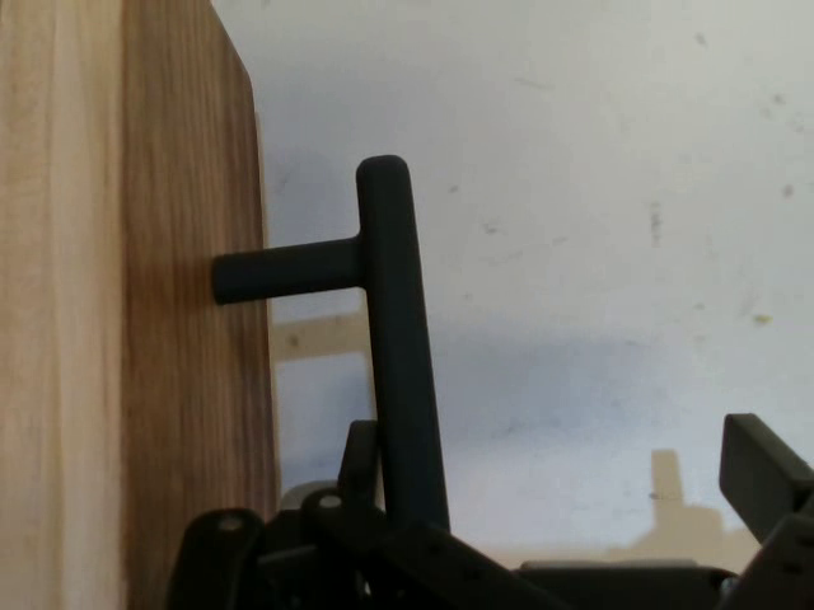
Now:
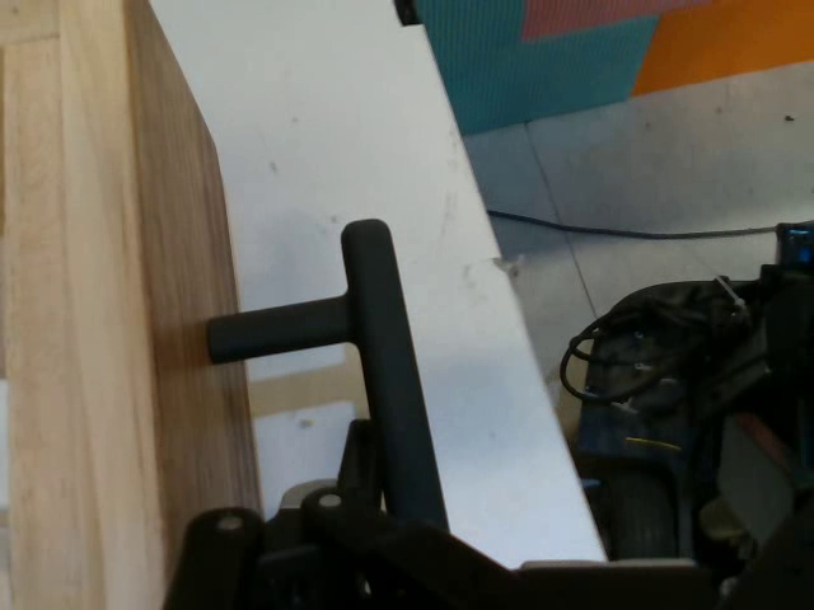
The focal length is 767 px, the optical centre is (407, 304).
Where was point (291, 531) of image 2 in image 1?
on the gripper
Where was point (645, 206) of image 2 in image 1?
out of view
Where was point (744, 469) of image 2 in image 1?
out of view
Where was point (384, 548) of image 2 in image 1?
on the gripper
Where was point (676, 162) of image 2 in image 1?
out of view
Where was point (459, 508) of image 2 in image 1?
out of view
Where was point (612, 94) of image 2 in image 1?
out of view
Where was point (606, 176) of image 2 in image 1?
out of view
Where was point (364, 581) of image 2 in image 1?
on the gripper
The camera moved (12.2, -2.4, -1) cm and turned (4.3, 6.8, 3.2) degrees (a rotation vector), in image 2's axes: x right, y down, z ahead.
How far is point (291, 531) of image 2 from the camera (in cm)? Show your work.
Same point in image 1: it moves with the camera, so can't triangulate
Estimated depth: about 12.9 cm
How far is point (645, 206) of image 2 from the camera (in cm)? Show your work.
Same point in image 1: out of view, so can't triangulate
Estimated depth: about 95.5 cm
